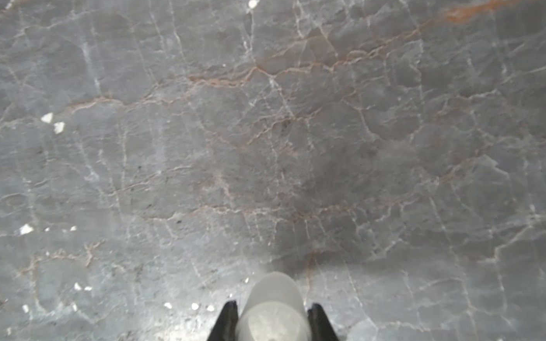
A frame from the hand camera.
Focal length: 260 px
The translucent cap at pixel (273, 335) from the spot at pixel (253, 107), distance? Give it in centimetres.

8.3

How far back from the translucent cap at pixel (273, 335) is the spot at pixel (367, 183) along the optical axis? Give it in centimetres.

3.4

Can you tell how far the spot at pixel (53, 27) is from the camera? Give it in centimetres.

12.4

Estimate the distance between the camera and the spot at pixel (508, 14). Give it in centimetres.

10.4

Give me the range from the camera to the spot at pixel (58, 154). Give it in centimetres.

12.8

